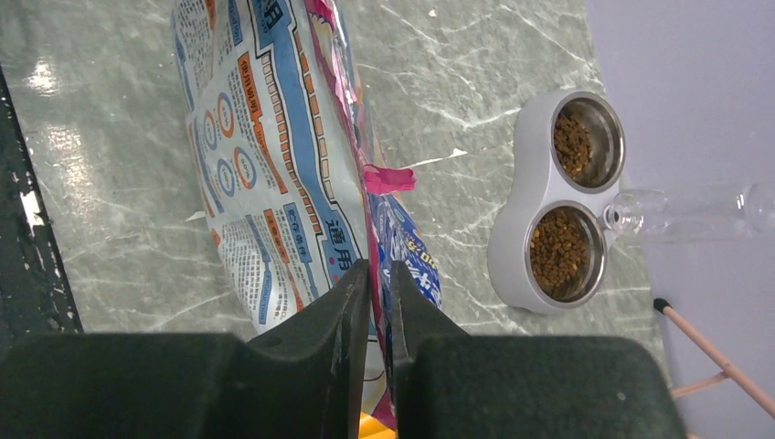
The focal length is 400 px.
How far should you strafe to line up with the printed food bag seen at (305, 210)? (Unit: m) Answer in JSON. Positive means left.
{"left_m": 0.034}
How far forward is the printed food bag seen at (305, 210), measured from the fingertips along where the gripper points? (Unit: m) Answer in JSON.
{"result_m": 0.034}
